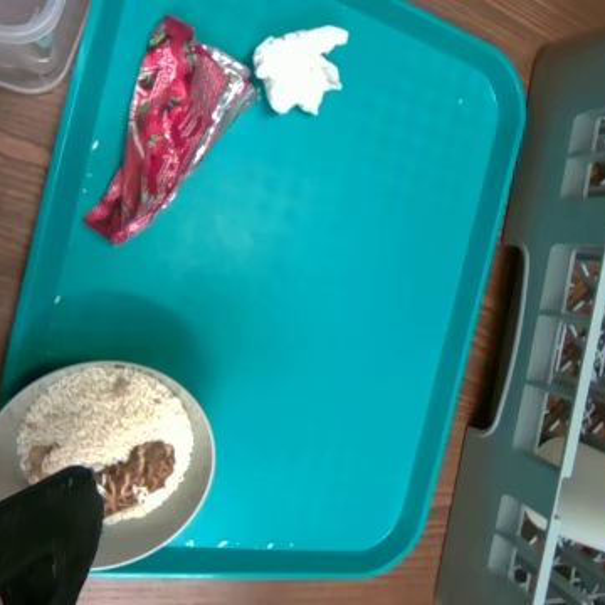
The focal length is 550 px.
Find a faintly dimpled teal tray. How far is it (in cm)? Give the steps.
Location: (291, 291)
Opposite edges: (35, 237), (469, 338)
Size in pixels = √((469 - 35)² + (338 - 237)²) = 446 px
True size ≈ 30.1 cm
Distance = focal length × true size / size in pixels = 550 × 30.1 / 446 = 37.1 cm
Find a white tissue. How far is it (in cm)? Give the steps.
Location: (296, 73)
Opposite edges: (256, 69), (336, 69)
Size in pixels = 336 - 256 = 80 px
True size ≈ 4.9 cm
Distance = focal length × true size / size in pixels = 550 × 4.9 / 80 = 33.7 cm
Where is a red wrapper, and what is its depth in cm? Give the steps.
Location: (195, 91)
Opposite edges: (88, 224), (215, 49)
Size in pixels = √((215 - 88)² + (224 - 49)²) = 216 px
True size ≈ 12.7 cm
Distance = focal length × true size / size in pixels = 550 × 12.7 / 216 = 32.3 cm
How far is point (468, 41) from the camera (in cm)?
39.8
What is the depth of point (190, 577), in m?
0.360
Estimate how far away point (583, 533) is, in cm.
38.7
